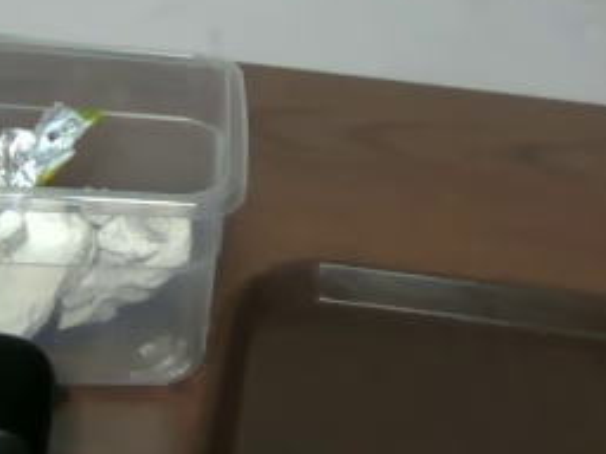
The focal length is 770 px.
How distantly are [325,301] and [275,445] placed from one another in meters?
0.09

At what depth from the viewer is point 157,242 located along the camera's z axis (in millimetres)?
272

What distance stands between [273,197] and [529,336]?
0.16m

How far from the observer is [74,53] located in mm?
350

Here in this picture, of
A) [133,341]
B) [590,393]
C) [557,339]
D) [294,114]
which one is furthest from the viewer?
[294,114]

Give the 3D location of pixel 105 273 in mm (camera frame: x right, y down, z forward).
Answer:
(-71, 16, 278)

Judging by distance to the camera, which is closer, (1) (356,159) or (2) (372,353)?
(2) (372,353)

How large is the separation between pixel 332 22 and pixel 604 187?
23.0 cm

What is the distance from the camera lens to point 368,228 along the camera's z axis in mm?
431

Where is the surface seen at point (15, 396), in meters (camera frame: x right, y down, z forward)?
(-0.104, 0.061, 0.278)

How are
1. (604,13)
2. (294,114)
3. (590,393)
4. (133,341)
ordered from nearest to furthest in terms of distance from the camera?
(133,341) → (590,393) → (294,114) → (604,13)

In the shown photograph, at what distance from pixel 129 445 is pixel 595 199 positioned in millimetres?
330

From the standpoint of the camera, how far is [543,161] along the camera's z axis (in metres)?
0.52

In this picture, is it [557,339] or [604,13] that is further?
[604,13]

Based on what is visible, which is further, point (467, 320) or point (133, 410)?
point (467, 320)

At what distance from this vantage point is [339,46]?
59.0 centimetres

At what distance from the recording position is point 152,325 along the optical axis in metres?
0.30

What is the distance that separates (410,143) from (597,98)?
19.0cm

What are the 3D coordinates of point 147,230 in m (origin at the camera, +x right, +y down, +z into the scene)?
(-0.054, 0.001, 0.268)

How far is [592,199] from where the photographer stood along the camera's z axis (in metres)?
0.49

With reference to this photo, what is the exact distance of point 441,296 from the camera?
380 mm

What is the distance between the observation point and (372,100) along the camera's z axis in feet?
1.87

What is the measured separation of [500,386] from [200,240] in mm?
154
